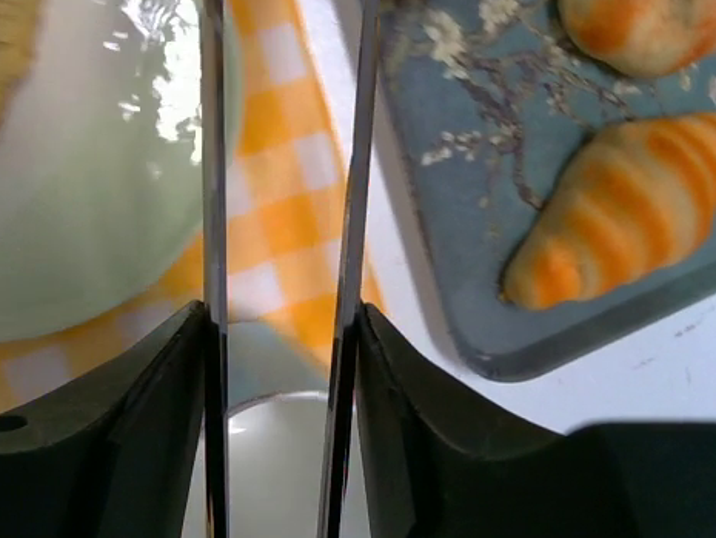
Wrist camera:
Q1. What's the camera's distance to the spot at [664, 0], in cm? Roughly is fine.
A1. around 29 centimeters

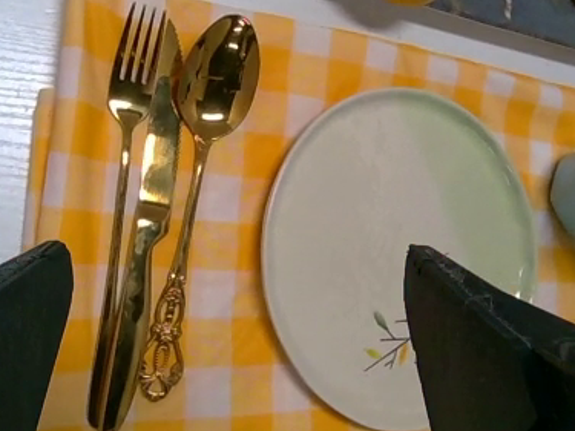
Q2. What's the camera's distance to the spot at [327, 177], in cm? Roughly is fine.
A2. around 36 centimeters

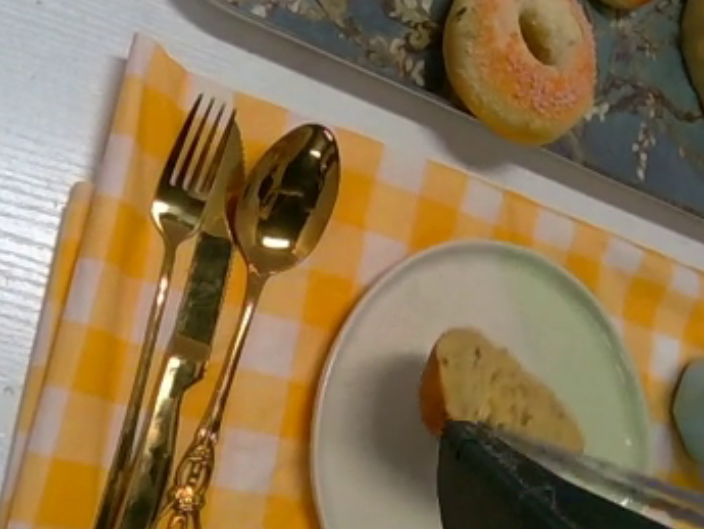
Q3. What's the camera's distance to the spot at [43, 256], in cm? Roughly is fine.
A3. around 31 centimeters

